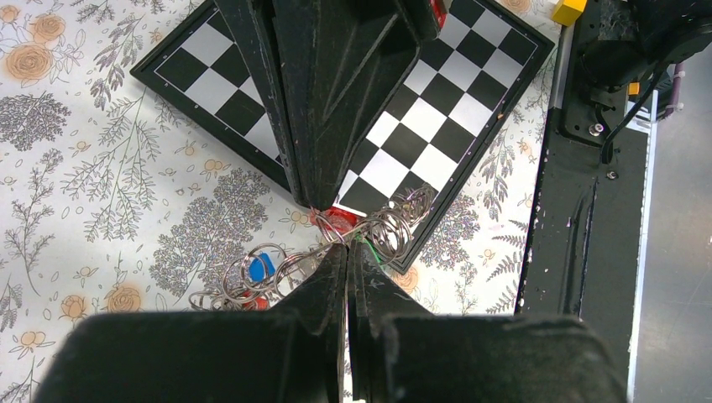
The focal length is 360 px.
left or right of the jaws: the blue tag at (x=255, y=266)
left

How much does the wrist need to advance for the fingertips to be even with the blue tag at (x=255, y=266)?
0.09 meters

